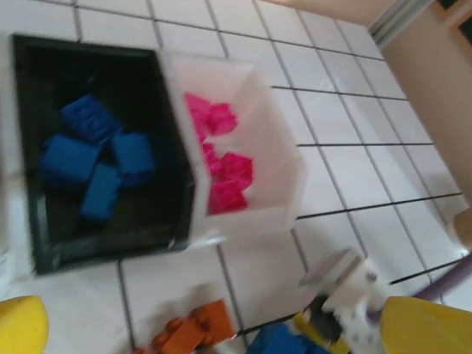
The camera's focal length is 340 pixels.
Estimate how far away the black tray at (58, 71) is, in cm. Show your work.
Real size ~ 17.9 cm
Edge pixels: (96, 45), (117, 258)
Size in the image = sqrt((117 - 96)**2 + (258 - 45)**2) = 214 px
Distance from the camera = focal length * real size / size in the image = 340 * 17.9 / 214 = 28.4 cm
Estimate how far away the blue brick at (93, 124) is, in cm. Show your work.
Real size ~ 4.7 cm
Edge pixels: (72, 103), (108, 139)
Size in the image = sqrt((108 - 72)**2 + (139 - 103)**2) = 51 px
Distance from the camera = focal length * real size / size in the image = 340 * 4.7 / 51 = 31.3 cm
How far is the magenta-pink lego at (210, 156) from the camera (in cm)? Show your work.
Real size ~ 3.5 cm
Edge pixels: (205, 144), (218, 174)
Size in the image = sqrt((218 - 205)**2 + (174 - 144)**2) = 33 px
Distance from the camera = focal length * real size / size in the image = 340 * 3.5 / 33 = 36.1 cm
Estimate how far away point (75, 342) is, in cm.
25.5
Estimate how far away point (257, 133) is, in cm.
37.5
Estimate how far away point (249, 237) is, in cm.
36.1
